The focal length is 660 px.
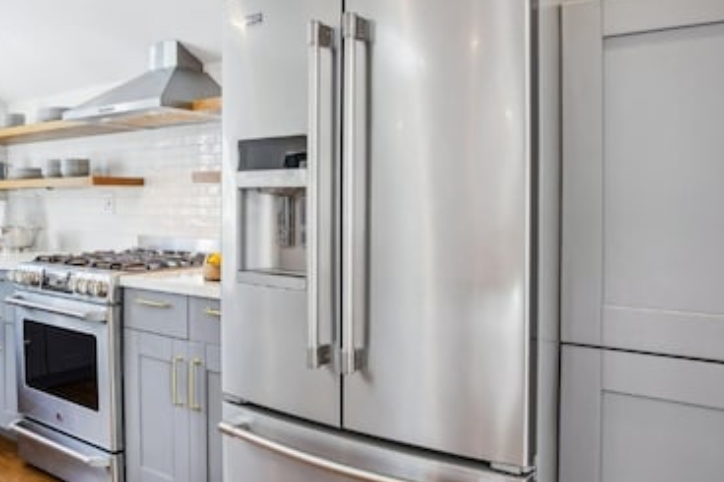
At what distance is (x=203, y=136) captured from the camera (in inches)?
140

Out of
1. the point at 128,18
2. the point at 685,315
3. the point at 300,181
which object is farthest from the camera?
the point at 128,18

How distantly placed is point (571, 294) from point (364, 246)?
53 centimetres

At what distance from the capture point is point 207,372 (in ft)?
8.27

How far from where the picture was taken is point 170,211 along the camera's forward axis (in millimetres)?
3735

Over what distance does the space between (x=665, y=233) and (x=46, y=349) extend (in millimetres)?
2791

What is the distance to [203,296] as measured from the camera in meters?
2.49

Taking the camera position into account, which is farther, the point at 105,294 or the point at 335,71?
the point at 105,294

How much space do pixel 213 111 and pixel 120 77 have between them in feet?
3.81

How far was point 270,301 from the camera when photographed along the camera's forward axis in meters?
1.94

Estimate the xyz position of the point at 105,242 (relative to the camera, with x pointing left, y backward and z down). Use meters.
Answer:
(1.59, -4.11, 0.01)

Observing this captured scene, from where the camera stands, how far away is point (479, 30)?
152 cm

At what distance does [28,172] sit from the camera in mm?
4274

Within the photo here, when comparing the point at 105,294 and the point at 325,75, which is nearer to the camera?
the point at 325,75

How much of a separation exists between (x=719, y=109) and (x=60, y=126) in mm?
3505

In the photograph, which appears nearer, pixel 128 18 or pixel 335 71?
pixel 335 71

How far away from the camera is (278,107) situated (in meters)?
1.89

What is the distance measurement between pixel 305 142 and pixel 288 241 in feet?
1.05

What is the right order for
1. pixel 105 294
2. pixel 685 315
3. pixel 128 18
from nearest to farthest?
1. pixel 685 315
2. pixel 105 294
3. pixel 128 18

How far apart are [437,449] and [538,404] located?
10.5 inches

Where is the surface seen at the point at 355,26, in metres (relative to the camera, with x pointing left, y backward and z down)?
(0.02, -1.67, -0.55)

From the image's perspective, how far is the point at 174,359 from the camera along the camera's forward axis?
8.59 ft

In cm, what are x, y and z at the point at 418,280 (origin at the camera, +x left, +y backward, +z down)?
(-14, -164, 9)
